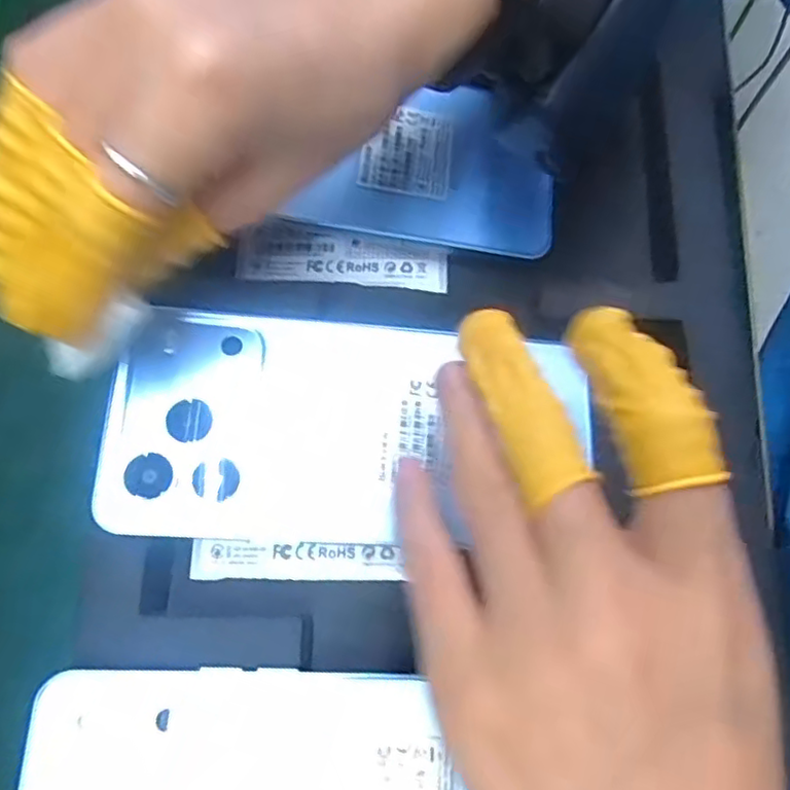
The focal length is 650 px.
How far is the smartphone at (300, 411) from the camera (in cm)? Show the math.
Opposite edges: (104, 420), (440, 433)
Physical size parallel to the image plane ≈ 11.3 cm
Size in pixels = √((440 − 104)² + (433 − 420)²) = 336 px
Depth = focal length × physical size / size in pixels = 650 × 11.3 / 336 = 21.9 cm
